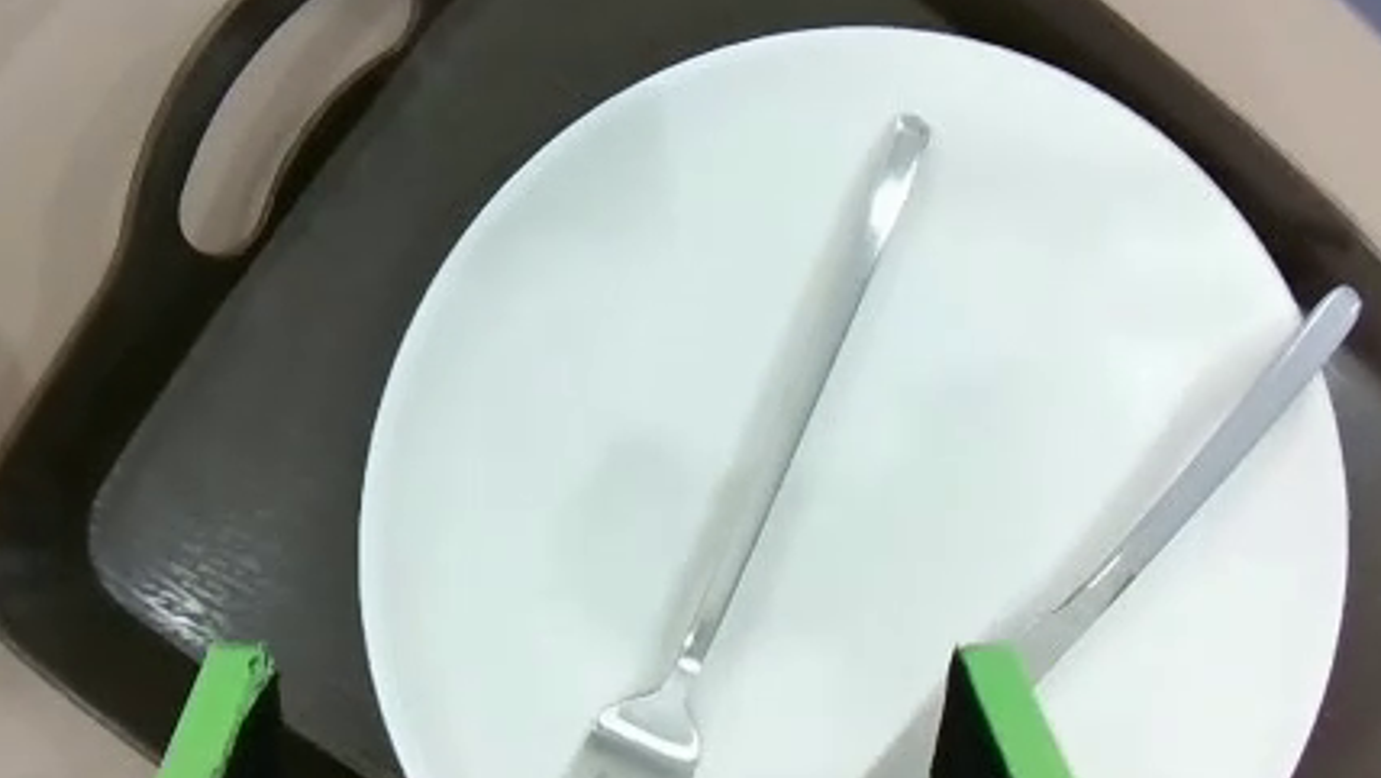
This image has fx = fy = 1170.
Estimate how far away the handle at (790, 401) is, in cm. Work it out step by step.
Real span ≈ 15.1 cm
Edge pixels: (674, 665), (915, 118)
Span in the image = √((915 − 674)² + (665 − 118)²) = 598 px
Depth = focal length × real span / span in the image = 1170 × 15.1 / 598 = 29.5 cm
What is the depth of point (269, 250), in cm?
28.4
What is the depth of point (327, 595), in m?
0.277
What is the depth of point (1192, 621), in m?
0.298
